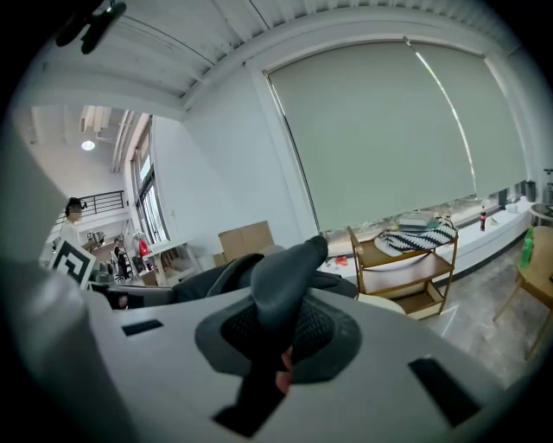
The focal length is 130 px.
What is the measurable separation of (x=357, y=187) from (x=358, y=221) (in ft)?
0.964

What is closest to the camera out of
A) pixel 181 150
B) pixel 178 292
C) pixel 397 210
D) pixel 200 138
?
pixel 178 292

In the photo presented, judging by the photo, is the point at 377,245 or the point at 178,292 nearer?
the point at 178,292

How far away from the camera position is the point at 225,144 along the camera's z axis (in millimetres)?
1100

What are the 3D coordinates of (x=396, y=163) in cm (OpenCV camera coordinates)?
(92.8, -47.8, 79.7)

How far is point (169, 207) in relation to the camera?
1.701m

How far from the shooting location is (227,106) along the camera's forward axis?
3.291 ft

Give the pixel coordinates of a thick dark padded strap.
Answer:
(282, 278)

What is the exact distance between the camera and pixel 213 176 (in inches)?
48.28

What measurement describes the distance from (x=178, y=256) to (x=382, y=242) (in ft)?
8.915

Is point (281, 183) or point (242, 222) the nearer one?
point (281, 183)

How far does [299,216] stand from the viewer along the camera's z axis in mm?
997

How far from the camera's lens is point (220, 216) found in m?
1.297

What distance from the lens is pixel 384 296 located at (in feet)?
1.950

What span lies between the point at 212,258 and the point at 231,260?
13.48 inches

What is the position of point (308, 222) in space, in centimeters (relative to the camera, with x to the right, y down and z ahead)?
(20.9, 0.6, 98.2)

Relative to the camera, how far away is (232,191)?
1.177m

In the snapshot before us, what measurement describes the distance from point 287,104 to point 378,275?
1637 millimetres
